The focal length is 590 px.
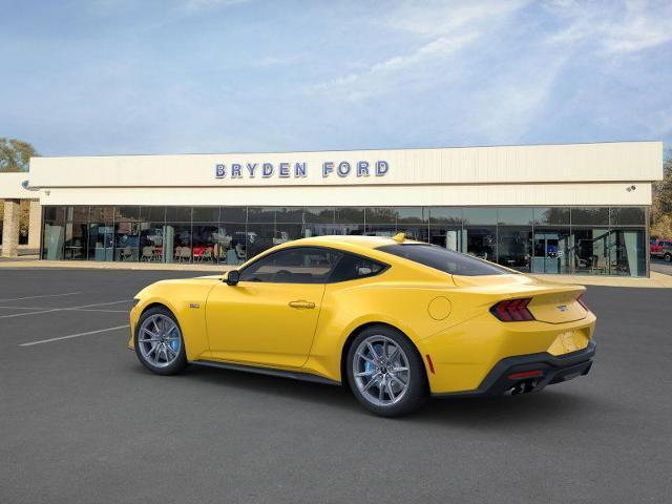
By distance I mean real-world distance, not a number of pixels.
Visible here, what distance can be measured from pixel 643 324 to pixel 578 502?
8998 mm

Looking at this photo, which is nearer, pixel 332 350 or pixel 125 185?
pixel 332 350

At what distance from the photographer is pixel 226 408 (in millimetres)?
4875

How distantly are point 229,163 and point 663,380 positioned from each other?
3067 centimetres

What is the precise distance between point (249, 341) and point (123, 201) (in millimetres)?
33570

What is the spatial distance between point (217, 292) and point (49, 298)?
1058 cm

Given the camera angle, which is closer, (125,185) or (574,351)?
(574,351)

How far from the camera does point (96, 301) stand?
45.4 ft

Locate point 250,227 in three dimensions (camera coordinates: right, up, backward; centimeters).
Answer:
(-498, 144, -3422)

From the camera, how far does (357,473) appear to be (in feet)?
11.4

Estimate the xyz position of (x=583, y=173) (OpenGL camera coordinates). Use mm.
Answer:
(12481, 3948, -29672)

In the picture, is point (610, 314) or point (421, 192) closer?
point (610, 314)

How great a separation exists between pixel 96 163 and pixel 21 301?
2547cm

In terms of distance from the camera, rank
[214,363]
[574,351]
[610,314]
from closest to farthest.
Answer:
[574,351], [214,363], [610,314]

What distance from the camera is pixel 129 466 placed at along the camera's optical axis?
3.54m

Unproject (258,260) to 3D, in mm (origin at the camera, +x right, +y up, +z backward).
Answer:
(-733, -85, -5582)

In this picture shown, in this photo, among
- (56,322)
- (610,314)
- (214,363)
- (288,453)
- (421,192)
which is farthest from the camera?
(421,192)

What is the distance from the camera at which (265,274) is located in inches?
219

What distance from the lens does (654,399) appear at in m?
5.33

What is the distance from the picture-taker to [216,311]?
18.4 ft

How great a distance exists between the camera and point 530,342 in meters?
4.22

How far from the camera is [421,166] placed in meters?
31.7

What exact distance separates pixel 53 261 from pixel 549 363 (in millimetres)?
37992
